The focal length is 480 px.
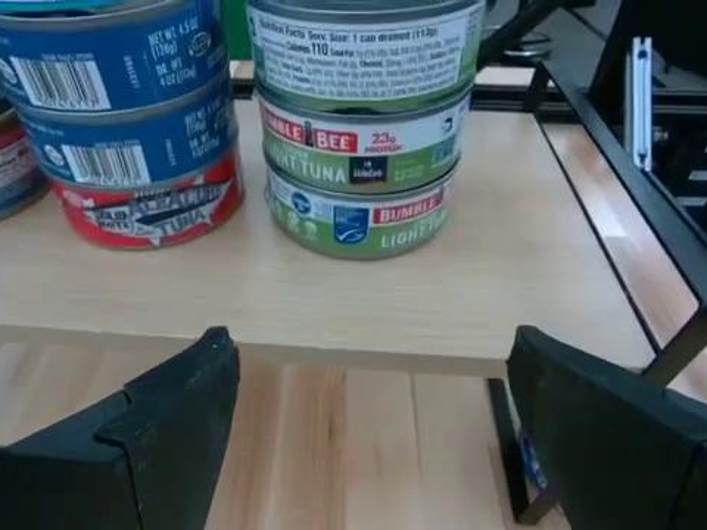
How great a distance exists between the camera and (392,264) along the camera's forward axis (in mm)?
221

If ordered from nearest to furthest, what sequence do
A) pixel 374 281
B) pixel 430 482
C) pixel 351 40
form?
pixel 351 40 → pixel 374 281 → pixel 430 482

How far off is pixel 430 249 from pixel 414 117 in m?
0.07

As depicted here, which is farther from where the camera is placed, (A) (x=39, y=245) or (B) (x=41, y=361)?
(B) (x=41, y=361)

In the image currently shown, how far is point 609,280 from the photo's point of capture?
21.7 cm

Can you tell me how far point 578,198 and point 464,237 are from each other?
7.9 cm

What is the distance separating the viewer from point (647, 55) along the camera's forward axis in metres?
0.62

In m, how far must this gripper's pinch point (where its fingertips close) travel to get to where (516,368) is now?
0.03

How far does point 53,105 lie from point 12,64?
0.02m

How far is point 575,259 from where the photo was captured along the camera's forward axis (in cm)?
22.7

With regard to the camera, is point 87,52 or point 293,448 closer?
point 87,52

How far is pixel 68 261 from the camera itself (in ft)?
0.70

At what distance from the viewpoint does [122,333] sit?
184 millimetres

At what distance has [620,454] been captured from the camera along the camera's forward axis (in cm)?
7.2

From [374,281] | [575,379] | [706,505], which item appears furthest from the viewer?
[374,281]

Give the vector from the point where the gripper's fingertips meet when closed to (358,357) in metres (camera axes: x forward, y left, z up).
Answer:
(0.076, 0.002, -0.015)

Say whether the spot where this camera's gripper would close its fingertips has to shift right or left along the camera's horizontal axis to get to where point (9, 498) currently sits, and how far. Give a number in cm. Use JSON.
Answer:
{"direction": "left", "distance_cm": 3.4}

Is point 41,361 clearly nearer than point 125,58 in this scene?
No

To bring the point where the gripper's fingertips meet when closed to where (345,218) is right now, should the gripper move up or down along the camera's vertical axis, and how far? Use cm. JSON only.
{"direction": "up", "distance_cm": 4.0}

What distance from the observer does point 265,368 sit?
0.37 metres

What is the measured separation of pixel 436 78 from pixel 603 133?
119mm

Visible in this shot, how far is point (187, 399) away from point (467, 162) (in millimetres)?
252

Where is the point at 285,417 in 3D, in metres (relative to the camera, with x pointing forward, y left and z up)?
(0.340, 0.050, -0.110)

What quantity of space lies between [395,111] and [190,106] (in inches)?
3.20

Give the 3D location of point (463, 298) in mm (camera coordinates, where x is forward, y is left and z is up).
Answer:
(206, -47, -14)

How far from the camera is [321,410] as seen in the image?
0.35m

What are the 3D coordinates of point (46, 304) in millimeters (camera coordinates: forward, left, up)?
(193, 129, -16)
